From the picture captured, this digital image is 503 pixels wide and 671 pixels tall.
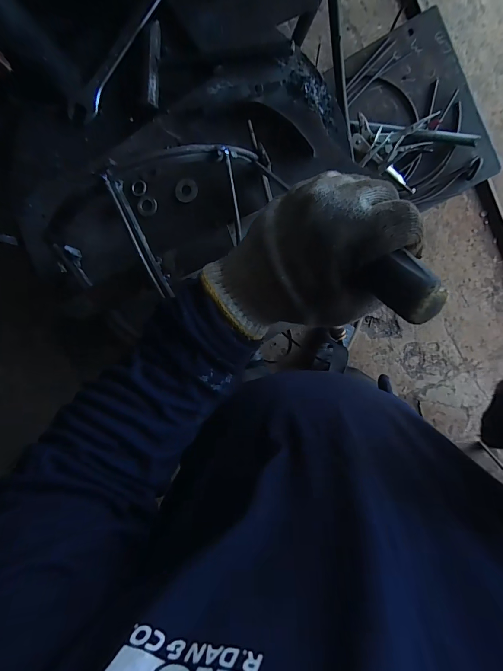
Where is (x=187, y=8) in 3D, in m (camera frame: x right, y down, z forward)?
(-0.076, -0.392, 0.410)

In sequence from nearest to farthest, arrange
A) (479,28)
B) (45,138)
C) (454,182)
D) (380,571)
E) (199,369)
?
(380,571) < (199,369) < (45,138) < (454,182) < (479,28)

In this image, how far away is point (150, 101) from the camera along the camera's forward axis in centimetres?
40.0

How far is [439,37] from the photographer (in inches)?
24.85

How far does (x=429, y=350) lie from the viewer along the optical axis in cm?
119.9

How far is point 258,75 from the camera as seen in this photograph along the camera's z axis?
381mm

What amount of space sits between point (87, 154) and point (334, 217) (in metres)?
0.372

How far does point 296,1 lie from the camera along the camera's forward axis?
1.399ft

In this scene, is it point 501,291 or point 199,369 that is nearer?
point 199,369

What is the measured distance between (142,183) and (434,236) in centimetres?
108.3

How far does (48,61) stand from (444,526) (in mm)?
560

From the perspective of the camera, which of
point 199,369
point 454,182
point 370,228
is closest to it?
point 370,228

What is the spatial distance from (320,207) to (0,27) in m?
0.374

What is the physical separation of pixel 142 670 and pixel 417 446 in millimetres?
215

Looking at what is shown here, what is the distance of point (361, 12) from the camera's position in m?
1.136

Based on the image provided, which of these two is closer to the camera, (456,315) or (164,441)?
(164,441)

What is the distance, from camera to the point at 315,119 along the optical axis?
38.1 cm

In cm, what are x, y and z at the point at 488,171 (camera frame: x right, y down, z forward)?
(45.0, -31.1, 64.8)

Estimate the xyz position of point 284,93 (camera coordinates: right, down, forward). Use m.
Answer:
(0.037, -0.270, 0.381)

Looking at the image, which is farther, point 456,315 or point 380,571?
point 456,315

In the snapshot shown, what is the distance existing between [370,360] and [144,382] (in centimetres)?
110.5

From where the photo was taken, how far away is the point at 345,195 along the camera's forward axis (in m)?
0.201

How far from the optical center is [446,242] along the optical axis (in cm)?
116.4
